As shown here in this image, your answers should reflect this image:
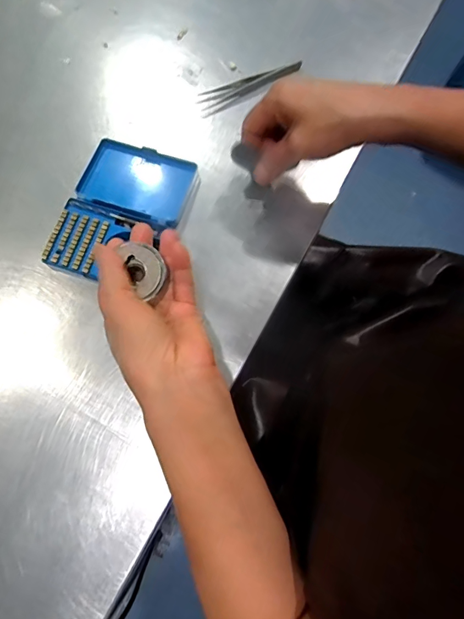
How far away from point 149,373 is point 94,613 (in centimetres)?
21.9

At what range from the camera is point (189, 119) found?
0.452 m

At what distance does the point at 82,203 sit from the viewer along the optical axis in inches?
15.66

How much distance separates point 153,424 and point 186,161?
0.870 feet

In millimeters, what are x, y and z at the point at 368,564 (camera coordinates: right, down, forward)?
(78, 147, 238)

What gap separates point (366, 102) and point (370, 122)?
0.051ft

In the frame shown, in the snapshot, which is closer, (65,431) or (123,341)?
(123,341)

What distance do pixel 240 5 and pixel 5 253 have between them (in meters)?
0.378

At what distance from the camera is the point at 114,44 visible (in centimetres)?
46.9

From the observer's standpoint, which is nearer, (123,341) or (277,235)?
(123,341)

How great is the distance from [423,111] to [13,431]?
0.414 m

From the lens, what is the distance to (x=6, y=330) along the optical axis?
1.242ft

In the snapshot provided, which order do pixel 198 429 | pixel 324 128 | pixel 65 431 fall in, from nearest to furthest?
pixel 198 429 < pixel 324 128 < pixel 65 431

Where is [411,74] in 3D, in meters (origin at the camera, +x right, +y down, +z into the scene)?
(0.772, -1.011, 1.824)

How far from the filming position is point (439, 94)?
31.2 cm

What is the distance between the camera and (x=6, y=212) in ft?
1.383

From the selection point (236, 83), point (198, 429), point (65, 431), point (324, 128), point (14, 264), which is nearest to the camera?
point (198, 429)

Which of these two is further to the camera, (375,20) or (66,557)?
(375,20)

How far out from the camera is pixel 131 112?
0.447m

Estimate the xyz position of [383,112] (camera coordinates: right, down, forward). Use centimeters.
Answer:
(10.9, -14.2, 30.4)

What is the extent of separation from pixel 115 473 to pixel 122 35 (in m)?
0.461

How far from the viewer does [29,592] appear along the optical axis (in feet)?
1.081

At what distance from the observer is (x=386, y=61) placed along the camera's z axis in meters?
0.464
